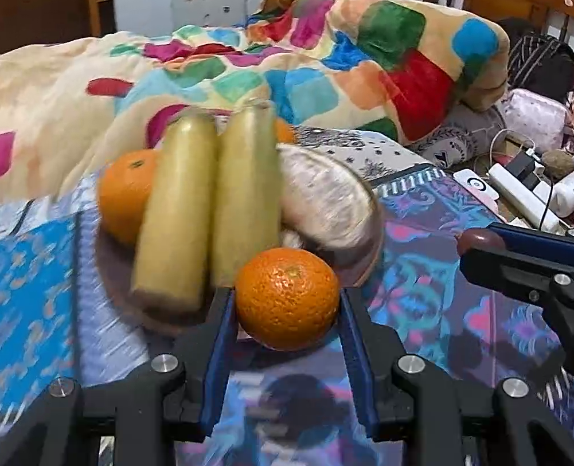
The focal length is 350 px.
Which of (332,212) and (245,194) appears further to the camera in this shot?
(332,212)

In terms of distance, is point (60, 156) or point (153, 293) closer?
point (153, 293)

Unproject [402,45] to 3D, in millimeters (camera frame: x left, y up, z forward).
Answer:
(-226, 361, 590)

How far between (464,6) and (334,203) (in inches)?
60.76

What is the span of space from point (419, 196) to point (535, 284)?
17.7cm

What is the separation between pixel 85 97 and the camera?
0.451m

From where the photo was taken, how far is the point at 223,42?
0.857 m

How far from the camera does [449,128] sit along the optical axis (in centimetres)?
62.0

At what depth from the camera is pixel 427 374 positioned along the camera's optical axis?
74mm

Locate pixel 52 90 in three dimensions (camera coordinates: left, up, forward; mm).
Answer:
(421, 246, 488)

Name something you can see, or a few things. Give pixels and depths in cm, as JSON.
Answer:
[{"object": "brown plate", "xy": [359, 254], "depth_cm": 20.3}, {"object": "bunched colourful blanket", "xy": [345, 67], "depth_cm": 60.1}]

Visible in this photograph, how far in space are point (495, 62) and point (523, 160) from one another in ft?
0.684

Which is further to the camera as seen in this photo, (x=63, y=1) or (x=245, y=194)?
(x=63, y=1)

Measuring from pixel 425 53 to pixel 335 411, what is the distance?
61.3cm

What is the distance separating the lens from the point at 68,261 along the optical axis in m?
0.219

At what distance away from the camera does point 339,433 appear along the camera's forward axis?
145 millimetres

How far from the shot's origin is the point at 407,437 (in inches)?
2.56

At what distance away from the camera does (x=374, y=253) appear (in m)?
0.201
